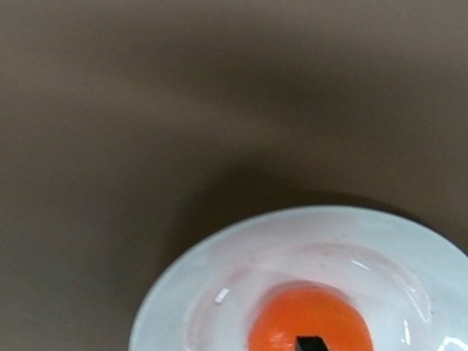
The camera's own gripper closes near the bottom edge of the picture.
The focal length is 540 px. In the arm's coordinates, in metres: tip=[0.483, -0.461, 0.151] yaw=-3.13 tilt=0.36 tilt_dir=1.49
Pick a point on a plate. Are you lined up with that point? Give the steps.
Plate: pixel (427, 305)
Where the gripper would land: (161, 135)
Error right in the image ~ 0.167 m
Error up in the image ~ -0.114 m
Image right, in the arm's axes = (cos(yaw), sin(yaw)) = (cos(-3.13), sin(-3.13)) = (-1.000, -0.012)
Image up, in the arm's axes = (-sin(yaw), cos(yaw)) = (0.012, -1.000)
Move = error right * image right + error up * image up = 0.167 * (-1.000, -0.012) + (-0.114) * (0.012, -1.000) = (-0.168, 0.112) m
Goal = tip + move = (0.483, -0.461) + (-0.168, 0.112) = (0.315, -0.349) m
Distance to move = sqrt((-0.168)**2 + 0.112**2) = 0.202 m
Lined up (within 0.02 m)? 0.202 >= 0.02, so no
